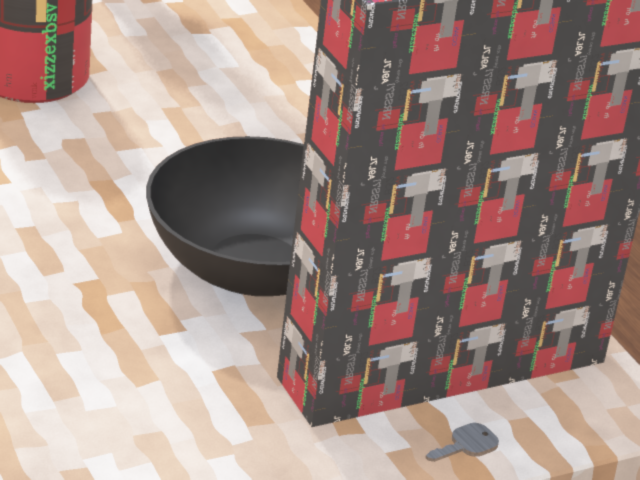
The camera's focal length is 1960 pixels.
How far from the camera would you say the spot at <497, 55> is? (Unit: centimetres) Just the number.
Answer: 109
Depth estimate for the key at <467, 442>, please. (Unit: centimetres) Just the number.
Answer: 119
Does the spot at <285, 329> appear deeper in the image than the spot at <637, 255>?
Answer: no
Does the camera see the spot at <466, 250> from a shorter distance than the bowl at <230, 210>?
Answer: yes
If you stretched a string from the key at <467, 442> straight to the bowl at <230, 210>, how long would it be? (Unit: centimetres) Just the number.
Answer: 27
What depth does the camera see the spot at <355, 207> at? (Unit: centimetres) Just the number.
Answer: 111
